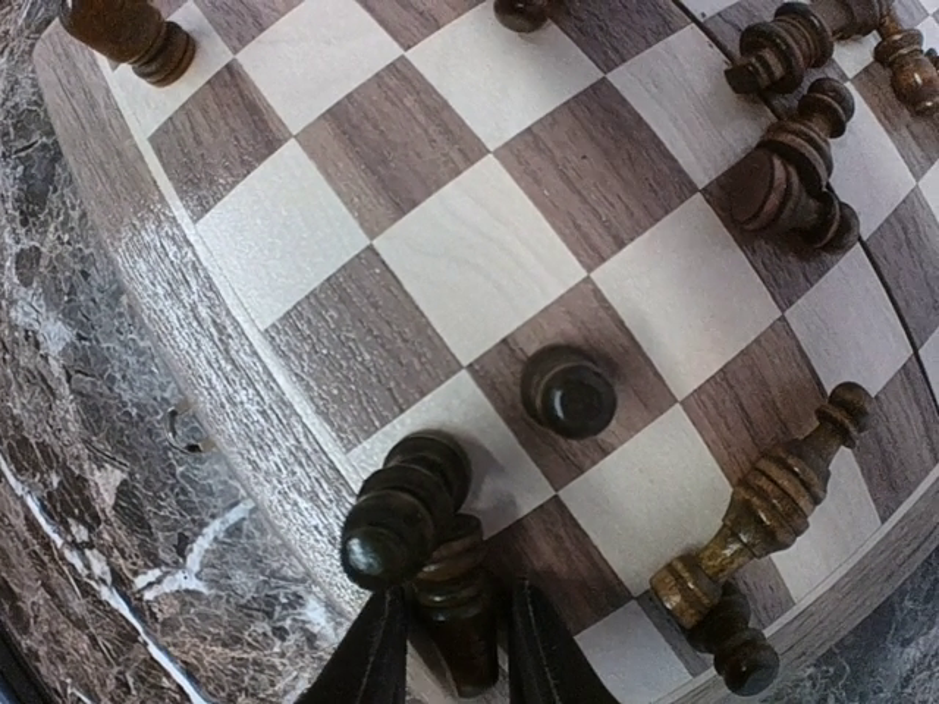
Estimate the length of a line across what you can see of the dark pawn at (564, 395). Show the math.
True size: about 1.2 cm
Endpoints: (538, 422), (596, 364)
Size in the image = sqrt((596 - 538)^2 + (422 - 364)^2) = 82 px
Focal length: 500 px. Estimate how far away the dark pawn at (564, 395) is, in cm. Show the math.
Depth = focal length * true size / size in the image = 500 * 1.2 / 82 = 7.3 cm
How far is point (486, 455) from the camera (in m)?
0.095
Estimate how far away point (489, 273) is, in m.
0.094
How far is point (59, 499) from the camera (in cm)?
13.5
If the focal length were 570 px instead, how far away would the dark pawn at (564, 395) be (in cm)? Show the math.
Depth = focal length * true size / size in the image = 570 * 1.2 / 82 = 8.3 cm
